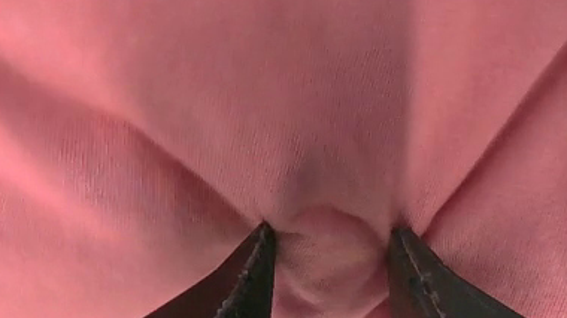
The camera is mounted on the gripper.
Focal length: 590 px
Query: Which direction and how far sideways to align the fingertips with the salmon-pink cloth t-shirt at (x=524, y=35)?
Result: 4.3 cm to the right
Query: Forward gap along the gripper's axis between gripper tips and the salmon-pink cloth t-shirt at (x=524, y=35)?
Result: 2.5 cm
